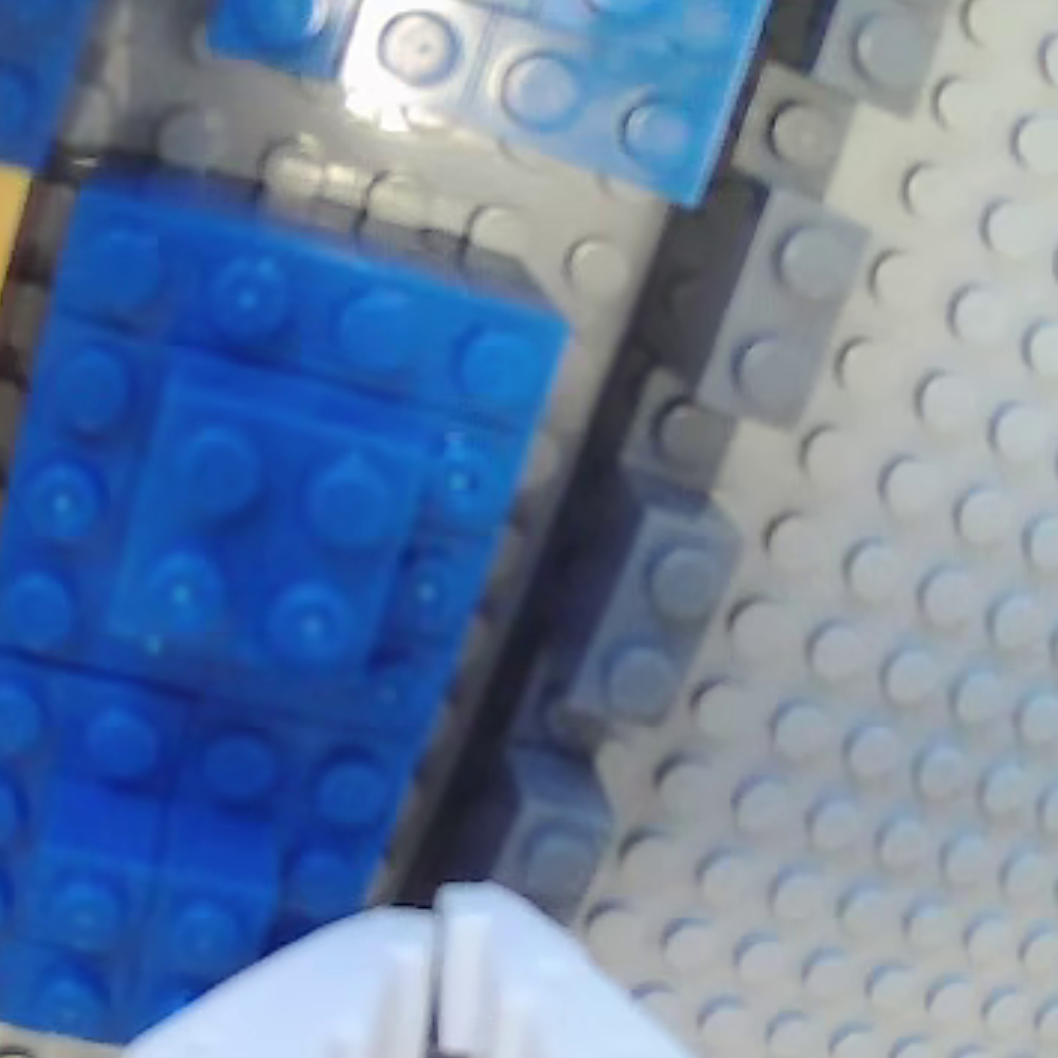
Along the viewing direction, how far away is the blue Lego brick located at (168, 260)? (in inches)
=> That's 3.8 in.
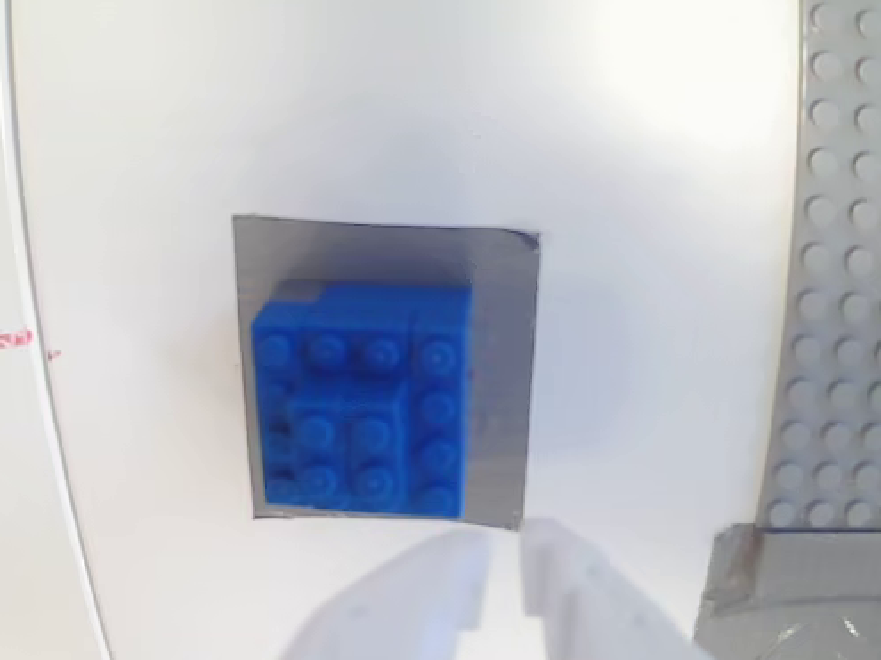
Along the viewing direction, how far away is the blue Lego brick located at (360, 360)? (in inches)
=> That's 5.8 in.
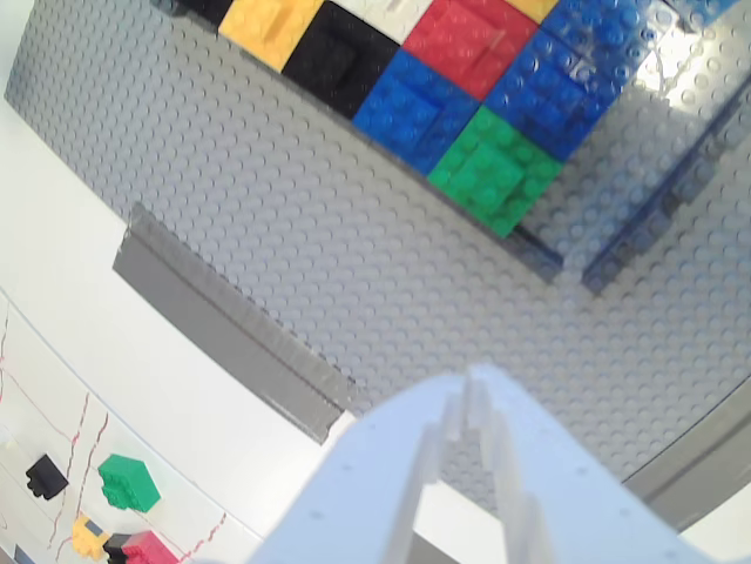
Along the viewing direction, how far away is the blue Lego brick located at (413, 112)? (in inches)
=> That's 7.8 in.
